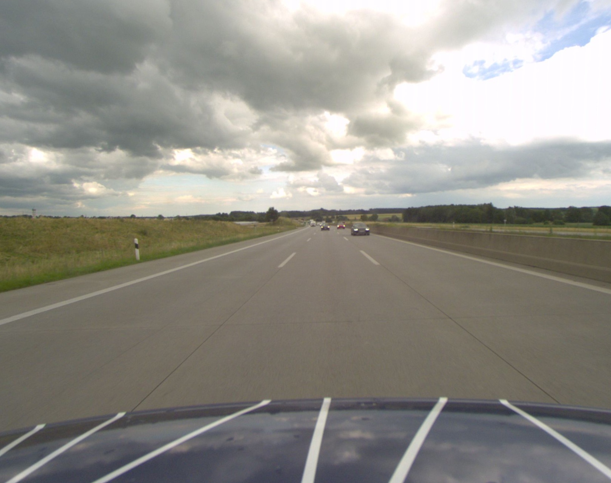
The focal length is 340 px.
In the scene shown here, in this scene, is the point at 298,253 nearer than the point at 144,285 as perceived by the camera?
No

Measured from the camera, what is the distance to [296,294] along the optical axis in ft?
26.7

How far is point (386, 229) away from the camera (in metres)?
35.8

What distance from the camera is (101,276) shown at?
42.3 feet

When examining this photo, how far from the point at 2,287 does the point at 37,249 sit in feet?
88.7

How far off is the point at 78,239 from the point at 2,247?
9.81 meters

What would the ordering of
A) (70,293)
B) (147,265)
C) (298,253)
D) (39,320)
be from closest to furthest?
(39,320) → (70,293) → (147,265) → (298,253)

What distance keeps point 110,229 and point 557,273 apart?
171 feet

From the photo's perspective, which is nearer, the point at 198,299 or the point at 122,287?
the point at 198,299

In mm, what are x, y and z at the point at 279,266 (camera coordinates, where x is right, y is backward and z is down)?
(-954, -13364, 956)

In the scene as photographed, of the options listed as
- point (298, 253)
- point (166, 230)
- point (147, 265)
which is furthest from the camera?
point (166, 230)

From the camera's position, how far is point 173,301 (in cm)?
801

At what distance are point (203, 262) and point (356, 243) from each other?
12.4 metres

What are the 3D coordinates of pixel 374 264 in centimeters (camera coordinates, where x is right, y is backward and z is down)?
(264, -1285, 85)

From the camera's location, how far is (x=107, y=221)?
52460mm

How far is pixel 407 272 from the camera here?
10518mm

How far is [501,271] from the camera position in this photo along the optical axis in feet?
32.6

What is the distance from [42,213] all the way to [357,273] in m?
46.7

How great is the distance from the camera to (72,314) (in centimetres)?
725

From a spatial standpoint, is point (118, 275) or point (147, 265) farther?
point (147, 265)

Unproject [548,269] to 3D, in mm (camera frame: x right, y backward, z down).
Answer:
(6825, -9181, 777)

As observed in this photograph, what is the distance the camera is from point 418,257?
47.2 ft

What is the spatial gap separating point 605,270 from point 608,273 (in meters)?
0.08
